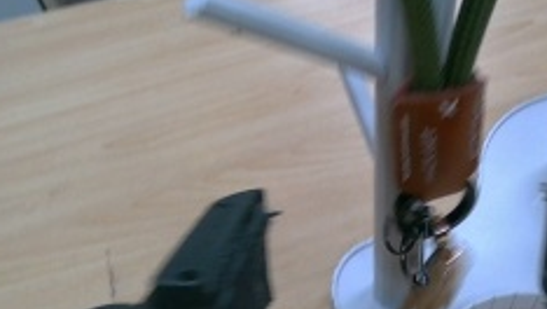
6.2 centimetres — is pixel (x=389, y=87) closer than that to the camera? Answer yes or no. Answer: No.
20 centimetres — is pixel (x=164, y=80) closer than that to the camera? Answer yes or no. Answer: No.
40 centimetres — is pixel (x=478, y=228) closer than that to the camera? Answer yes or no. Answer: Yes.
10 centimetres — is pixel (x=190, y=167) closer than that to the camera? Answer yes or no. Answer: No.
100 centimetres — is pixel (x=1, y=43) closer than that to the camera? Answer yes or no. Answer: Yes.
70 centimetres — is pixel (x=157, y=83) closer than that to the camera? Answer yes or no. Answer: Yes.
